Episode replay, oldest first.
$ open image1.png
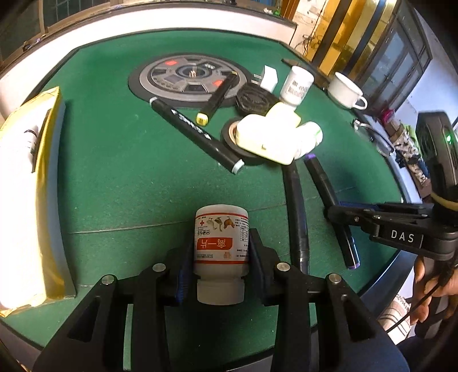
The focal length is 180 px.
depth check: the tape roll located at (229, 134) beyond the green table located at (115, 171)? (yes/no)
Yes
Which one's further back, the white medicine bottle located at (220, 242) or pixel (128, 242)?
Pixel (128, 242)
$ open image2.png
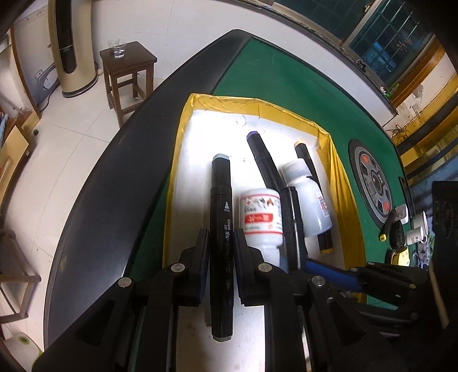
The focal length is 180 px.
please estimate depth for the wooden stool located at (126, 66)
23 inches
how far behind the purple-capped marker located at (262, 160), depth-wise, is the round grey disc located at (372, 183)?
4 inches
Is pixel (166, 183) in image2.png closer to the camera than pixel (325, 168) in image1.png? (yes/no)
Yes
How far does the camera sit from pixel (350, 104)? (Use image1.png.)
12 inches
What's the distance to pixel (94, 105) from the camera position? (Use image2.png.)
38 inches
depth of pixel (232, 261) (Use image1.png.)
3 inches
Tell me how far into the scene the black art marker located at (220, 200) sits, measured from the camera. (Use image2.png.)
5 inches
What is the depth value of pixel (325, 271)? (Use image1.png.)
6 inches
